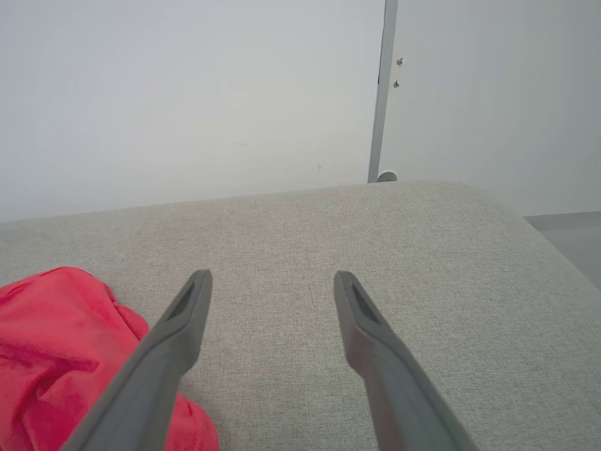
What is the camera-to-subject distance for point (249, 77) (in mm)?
506

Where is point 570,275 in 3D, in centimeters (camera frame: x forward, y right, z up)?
(32.4, 26.3, -4.9)

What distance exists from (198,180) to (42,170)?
0.296 m

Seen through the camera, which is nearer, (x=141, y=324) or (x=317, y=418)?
(x=317, y=418)

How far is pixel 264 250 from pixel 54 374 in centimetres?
20.9

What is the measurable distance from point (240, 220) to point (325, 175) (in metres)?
0.287

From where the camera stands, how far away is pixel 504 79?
23.45 inches

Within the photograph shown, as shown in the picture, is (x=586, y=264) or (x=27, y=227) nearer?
(x=27, y=227)

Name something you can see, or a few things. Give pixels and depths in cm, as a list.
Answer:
- pale wall (119, 94): 48.6 cm

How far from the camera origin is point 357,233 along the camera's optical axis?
367mm

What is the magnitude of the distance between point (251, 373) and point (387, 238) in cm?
20.6

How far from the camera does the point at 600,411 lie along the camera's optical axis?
8.72 inches

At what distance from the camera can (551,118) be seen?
0.653 meters

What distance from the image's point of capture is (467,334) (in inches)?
10.45

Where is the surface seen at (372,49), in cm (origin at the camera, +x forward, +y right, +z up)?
(51.0, 11.6, 28.3)

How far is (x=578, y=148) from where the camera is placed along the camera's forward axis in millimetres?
702

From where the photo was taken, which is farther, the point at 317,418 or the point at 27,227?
the point at 27,227

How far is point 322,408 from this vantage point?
22.0cm
